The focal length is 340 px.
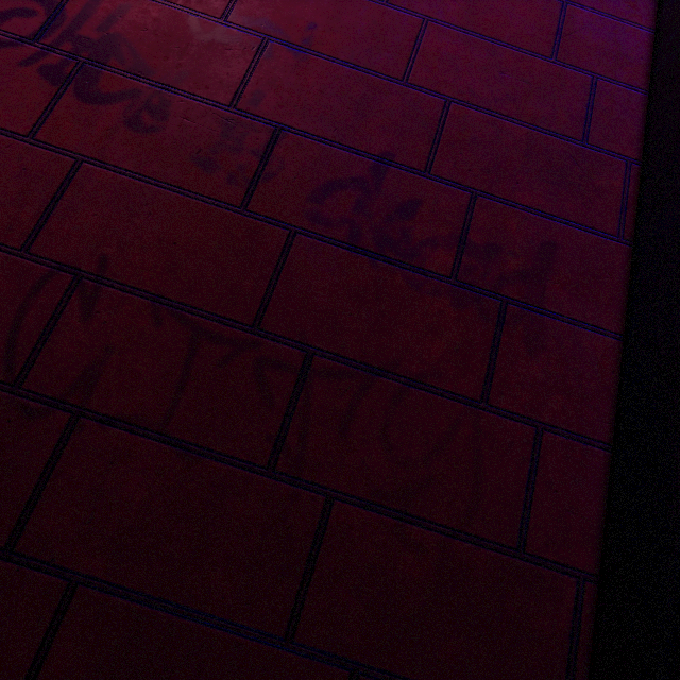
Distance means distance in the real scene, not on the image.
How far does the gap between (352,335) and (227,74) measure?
1461 mm

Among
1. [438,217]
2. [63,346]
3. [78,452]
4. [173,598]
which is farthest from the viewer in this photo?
[438,217]

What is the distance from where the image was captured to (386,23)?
1867 mm

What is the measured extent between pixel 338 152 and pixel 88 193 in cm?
113

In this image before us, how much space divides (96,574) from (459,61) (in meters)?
2.84

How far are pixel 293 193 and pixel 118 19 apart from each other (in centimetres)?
132

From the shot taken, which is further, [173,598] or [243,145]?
[243,145]

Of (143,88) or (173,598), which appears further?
(143,88)

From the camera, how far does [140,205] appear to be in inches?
58.7

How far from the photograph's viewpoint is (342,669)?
1.16 meters

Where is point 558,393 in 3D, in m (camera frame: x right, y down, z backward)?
(0.93, 0.23, -1.45)

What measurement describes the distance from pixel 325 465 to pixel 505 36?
8.17ft

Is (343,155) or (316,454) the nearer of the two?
(316,454)

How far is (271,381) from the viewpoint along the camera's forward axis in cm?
136

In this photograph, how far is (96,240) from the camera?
144 cm

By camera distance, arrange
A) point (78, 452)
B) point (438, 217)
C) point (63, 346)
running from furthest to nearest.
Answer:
point (438, 217) → point (63, 346) → point (78, 452)

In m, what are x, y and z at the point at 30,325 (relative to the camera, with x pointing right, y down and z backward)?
(-1.21, -0.06, -1.33)

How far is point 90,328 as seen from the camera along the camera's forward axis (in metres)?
1.35

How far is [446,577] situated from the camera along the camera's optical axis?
1.25 meters

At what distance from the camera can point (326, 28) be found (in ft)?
5.98

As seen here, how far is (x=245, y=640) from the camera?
3.78 feet

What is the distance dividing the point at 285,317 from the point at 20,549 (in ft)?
3.97

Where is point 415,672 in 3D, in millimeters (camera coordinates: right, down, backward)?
(262, 1146, -1174)
